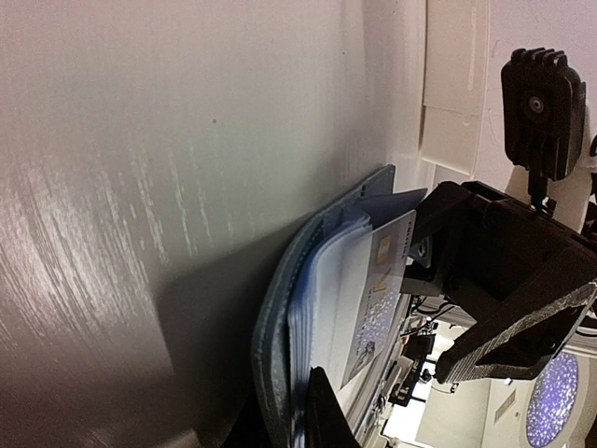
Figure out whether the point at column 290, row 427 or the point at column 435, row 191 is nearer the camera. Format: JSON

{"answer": "point at column 290, row 427"}

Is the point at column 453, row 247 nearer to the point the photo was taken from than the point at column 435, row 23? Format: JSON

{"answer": true}

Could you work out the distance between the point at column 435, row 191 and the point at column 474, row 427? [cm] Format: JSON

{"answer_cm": 517.1}

